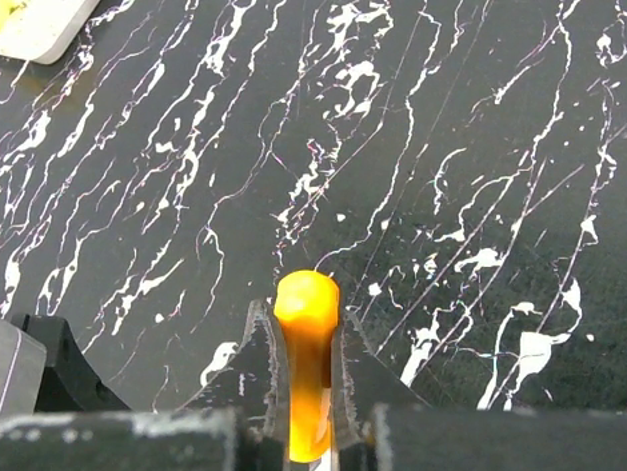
distance camera the surface at <90, 267>
Roughly is fine.
=> 361 mm
What's the distance to the surface at <178, 74> from the camera position? Roughly is fine.
=> 413 mm
Compare the depth of the surface at <251, 47> and the surface at <406, 302>; which is closer to the camera?
=> the surface at <406, 302>
If I'm looking through this camera, how far away is the surface at <496, 82>? Roughly is fine.
=> 284 mm
